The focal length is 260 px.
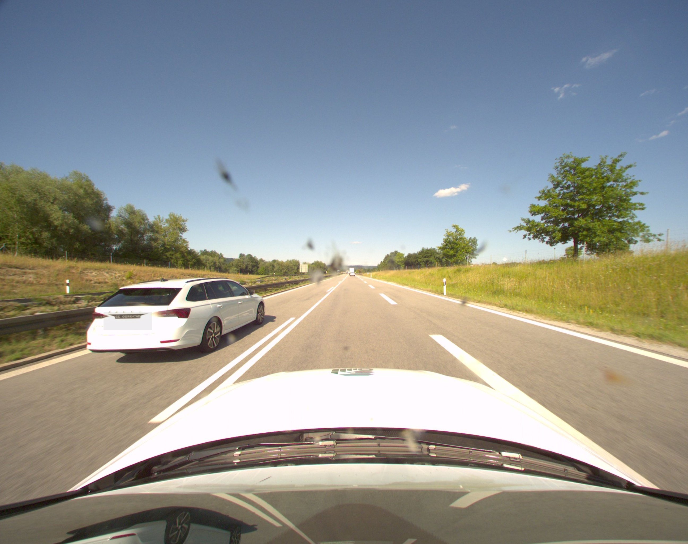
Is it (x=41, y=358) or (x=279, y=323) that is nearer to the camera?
(x=41, y=358)

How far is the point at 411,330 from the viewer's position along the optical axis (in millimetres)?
6643

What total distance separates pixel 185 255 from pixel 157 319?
73539 millimetres

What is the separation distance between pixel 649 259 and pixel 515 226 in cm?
1199

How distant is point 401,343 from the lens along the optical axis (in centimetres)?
542

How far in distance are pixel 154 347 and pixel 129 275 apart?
35.3 m

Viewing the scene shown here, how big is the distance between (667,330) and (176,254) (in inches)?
2832

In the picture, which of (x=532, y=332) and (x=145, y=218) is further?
(x=145, y=218)

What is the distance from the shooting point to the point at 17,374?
2200 millimetres

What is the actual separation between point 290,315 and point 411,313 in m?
4.34

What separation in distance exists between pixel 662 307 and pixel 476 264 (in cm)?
2034

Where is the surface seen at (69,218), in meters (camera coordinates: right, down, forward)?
(-37.19, -6.84, 34.21)

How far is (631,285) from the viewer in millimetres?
10212

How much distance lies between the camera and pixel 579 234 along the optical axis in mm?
18423

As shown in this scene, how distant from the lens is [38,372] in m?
2.32

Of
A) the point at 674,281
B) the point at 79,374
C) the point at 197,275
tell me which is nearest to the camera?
the point at 79,374

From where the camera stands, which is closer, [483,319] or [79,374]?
[79,374]

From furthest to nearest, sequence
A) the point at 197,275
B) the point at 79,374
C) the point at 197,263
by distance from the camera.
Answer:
the point at 197,263 → the point at 197,275 → the point at 79,374

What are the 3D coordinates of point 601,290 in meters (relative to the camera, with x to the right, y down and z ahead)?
(10.87, 0.84, 11.08)

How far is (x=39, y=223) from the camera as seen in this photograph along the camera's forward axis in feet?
108

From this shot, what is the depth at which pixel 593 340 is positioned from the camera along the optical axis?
5.50 meters

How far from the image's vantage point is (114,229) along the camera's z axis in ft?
134

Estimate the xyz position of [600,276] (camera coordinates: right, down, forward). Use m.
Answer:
(11.69, 0.30, 11.96)
